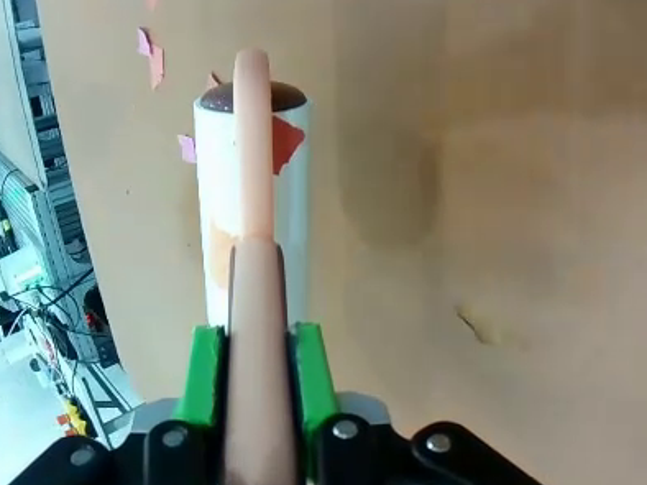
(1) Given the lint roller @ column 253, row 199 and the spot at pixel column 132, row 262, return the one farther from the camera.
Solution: spot at pixel column 132, row 262
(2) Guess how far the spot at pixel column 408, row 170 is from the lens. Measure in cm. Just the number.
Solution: 25.7
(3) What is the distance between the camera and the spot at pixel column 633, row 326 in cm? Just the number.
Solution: 19.3
